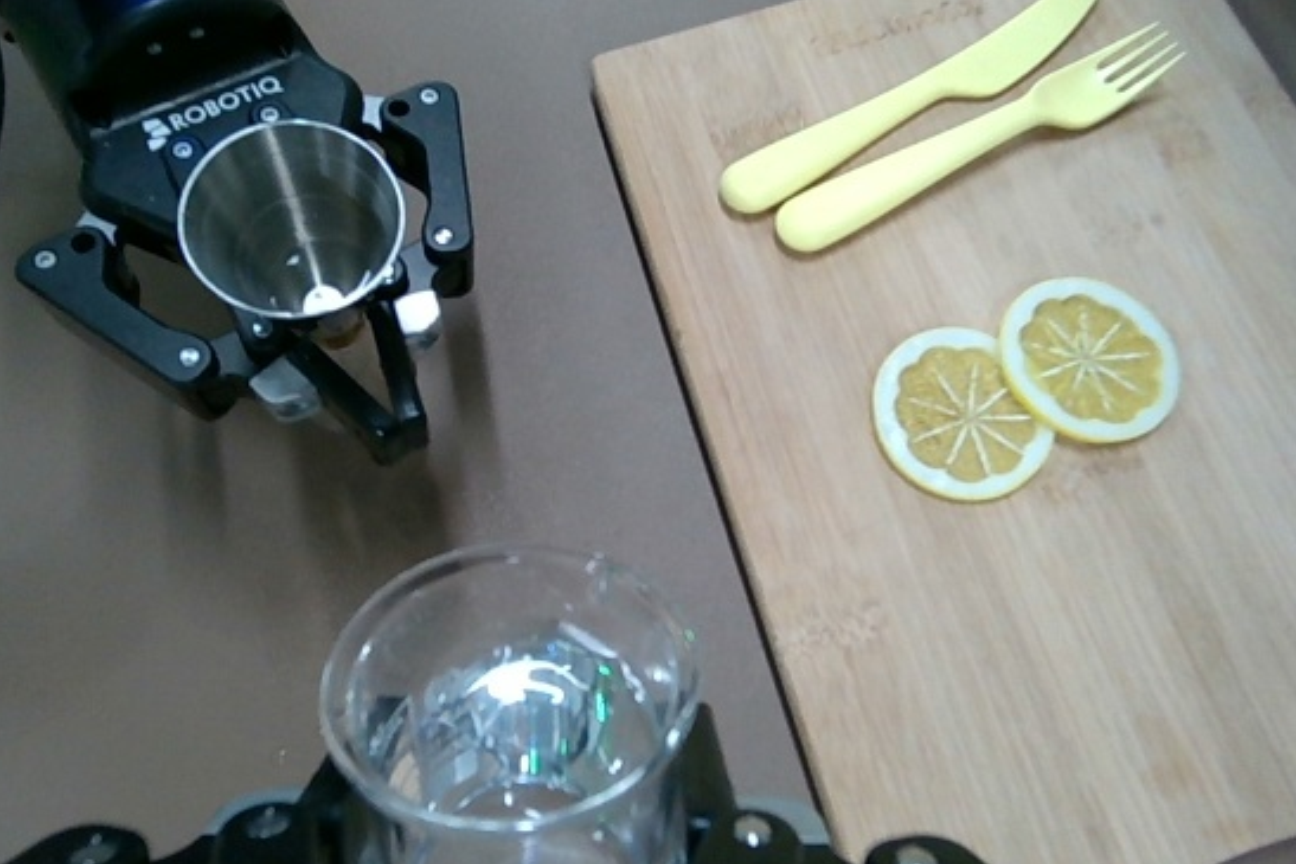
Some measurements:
**Question:** Any idea how far the wooden cutting board at column 1081, row 675 is from the metal cup at column 292, row 211?
**Answer:** 10.0 inches

**Question:** Is the metal cup at column 292, row 211 small enough across to fit a 4 inches opening? Answer yes or no.
**Answer:** yes

